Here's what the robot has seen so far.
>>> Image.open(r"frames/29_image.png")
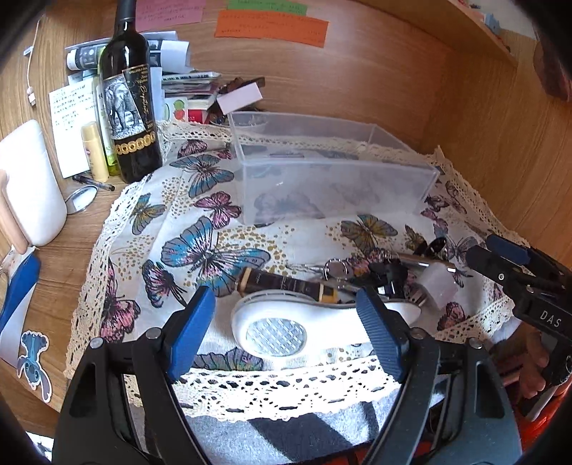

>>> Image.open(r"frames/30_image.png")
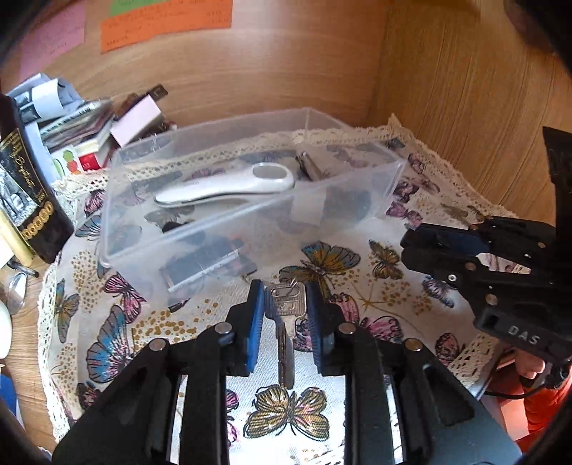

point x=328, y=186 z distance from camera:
147 mm.
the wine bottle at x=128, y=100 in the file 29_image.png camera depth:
176 mm.
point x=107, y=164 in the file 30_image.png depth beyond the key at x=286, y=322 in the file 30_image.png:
101 mm.
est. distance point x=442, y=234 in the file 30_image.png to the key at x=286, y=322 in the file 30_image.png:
120 mm.
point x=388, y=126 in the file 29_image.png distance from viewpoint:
451 mm.
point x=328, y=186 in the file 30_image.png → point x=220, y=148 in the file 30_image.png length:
199 mm.
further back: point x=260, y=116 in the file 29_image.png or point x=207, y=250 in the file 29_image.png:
Point x=260, y=116 in the file 29_image.png.
